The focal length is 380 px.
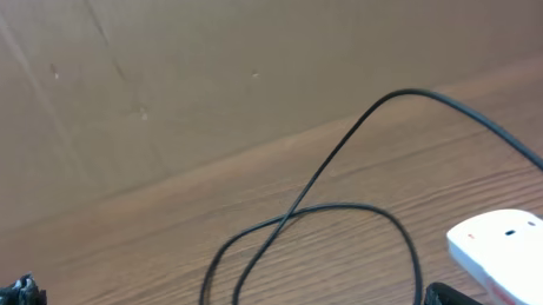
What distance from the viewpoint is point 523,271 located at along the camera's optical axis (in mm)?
234

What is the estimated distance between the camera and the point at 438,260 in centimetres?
32.4

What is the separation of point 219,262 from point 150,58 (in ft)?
1.120

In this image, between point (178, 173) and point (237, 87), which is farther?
point (178, 173)

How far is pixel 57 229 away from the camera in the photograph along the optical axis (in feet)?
1.983

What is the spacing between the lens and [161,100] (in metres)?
0.604

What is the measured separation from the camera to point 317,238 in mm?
393

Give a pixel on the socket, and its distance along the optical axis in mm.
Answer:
(524, 259), 239 mm

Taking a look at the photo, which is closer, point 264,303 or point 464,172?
point 264,303

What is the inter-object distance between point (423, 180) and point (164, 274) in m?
0.301

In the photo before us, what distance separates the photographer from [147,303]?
0.381m

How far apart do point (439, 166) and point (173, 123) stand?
0.396m

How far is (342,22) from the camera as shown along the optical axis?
23.02 inches

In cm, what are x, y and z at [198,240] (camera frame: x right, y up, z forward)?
(-8.8, -10.6, 45.2)

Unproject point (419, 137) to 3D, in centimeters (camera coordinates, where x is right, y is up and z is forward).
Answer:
(18.8, 1.9, 50.7)

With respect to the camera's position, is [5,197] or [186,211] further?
[5,197]

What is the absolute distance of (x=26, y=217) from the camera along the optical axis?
25.93 inches

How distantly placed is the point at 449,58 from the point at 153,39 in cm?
45.7
